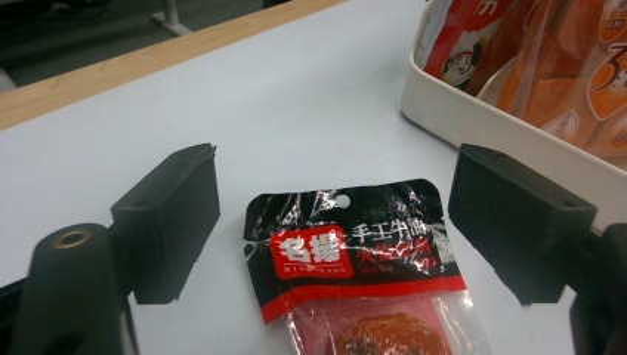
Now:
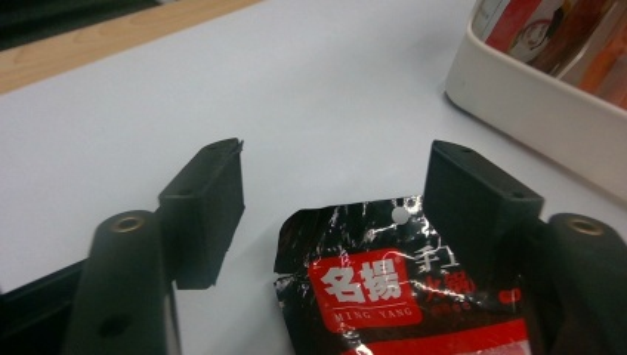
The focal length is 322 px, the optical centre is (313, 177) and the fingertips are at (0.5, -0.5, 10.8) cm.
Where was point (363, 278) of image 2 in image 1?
[311, 246]
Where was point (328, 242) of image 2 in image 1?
[285, 219]
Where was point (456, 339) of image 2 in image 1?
[379, 288]
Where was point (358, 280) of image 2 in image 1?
[307, 247]
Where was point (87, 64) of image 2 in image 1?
[109, 89]
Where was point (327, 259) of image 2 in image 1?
[285, 232]
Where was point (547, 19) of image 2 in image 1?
[470, 51]
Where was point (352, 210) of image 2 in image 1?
[305, 196]
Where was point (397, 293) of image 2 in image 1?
[336, 257]
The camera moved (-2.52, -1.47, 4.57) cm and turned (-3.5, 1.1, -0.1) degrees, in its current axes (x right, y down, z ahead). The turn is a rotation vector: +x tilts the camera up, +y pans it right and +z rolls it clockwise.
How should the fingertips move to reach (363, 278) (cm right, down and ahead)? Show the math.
Same point in image 1: (311, 246)
Lens distortion: small
Without the rotation = (311, 246) rotated by (3.5, -1.1, 0.1) degrees = (305, 226)
Shift in x = 305 − 363 = -58 px
Pixels from centre = 305 − 313 = -8 px
Depth = (focal length × move right − pixels from centre × move ahead) ÷ shift = (322 × (-2.52) − (-8) × 4.57) ÷ (-58) = (-811.44 − (-36.56)) ÷ (-58) = -774.88 ÷ (-58) = 13.4 cm
Right of the camera = (x − centre x) × depth ÷ focal length = (363 − 313) × 13.4 ÷ 322 = 2.1 cm
Down from the camera = (y − centre y) × depth ÷ focal length = (278 − 177) × 13.4 ÷ 322 = 4.2 cm
From the fingertips = (right, down, depth) − fingertips = (2.1, 4.2, 13.4) − (0.5, -0.5, 10.8) = (1.6, 4.7, 2.6) cm
If I closed now, would that point be between the fingertips? no
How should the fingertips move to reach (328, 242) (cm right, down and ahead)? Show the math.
Same point in image 1: (285, 219)
Lens distortion: small
Without the rotation = (285, 219) rotated by (3.5, -1.1, 0.1) degrees = (279, 199)
Shift in x = 279 − 328 = -49 px
Pixels from centre = 279 − 313 = -34 px
Depth = (focal length × move right − pixels from centre × move ahead) ÷ shift = (322 × (-2.52) − (-34) × 4.57) ÷ (-49) = (-811.44 − (-155.38)) ÷ (-49) = -656.06 ÷ (-49) = 13.4 cm
Right of the camera = (x − centre x) × depth ÷ focal length = (328 − 313) × 13.4 ÷ 322 = 0.6 cm
Down from the camera = (y − centre y) × depth ÷ focal length = (242 − 177) × 13.4 ÷ 322 = 2.7 cm
From the fingertips = (right, down, depth) − fingertips = (0.6, 2.7, 13.4) − (0.5, -0.5, 10.8) = (0.1, 3.2, 2.6) cm
If I closed now, would that point be between the fingertips? no
